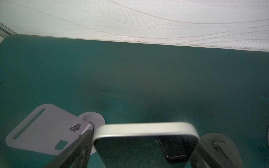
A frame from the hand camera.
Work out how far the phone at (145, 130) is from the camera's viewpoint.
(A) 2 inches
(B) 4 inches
A
